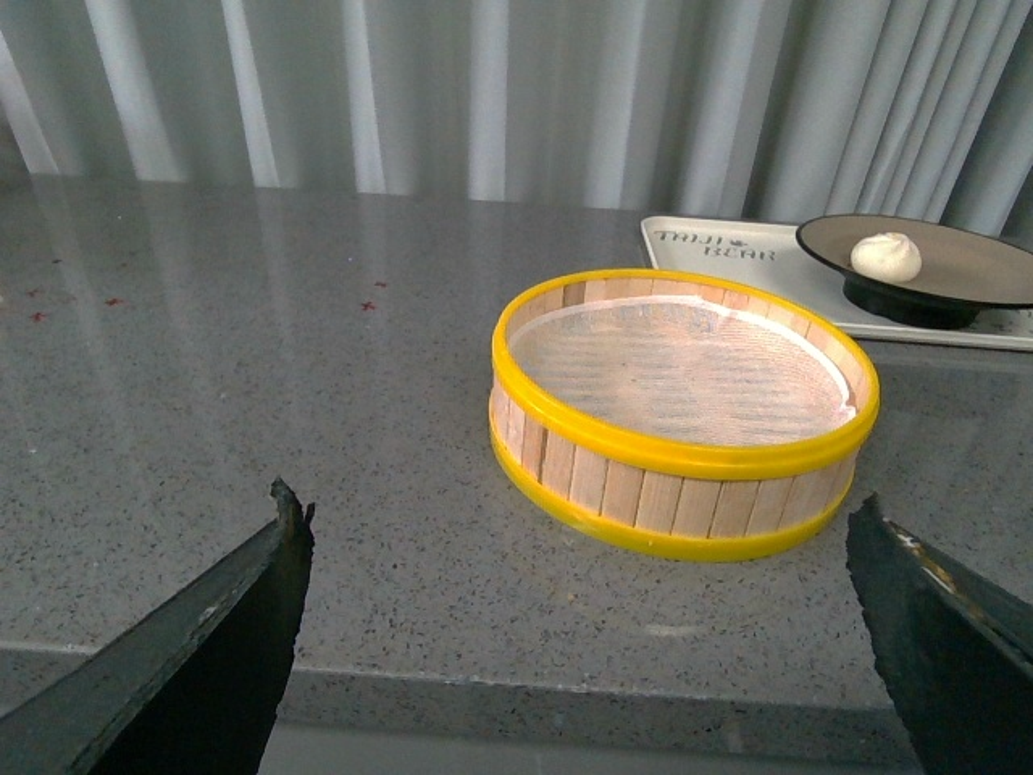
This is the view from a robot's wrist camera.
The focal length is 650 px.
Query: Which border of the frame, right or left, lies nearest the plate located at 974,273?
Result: right
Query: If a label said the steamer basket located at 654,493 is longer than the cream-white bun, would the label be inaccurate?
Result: no
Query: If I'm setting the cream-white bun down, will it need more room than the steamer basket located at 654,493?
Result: no
